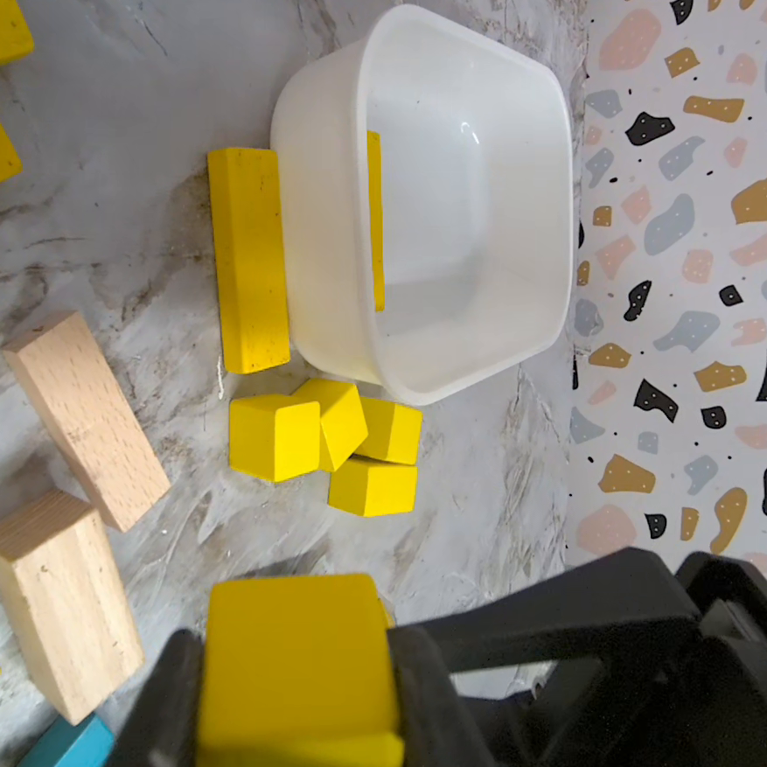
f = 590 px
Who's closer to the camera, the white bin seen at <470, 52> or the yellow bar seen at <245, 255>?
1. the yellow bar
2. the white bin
1. the yellow bar
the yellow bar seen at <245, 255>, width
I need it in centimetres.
3.1 cm
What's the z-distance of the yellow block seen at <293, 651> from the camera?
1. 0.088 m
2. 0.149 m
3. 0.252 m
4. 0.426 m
1. 0.088 m
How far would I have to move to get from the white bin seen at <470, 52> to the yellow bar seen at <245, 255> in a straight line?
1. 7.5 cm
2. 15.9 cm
2. 15.9 cm
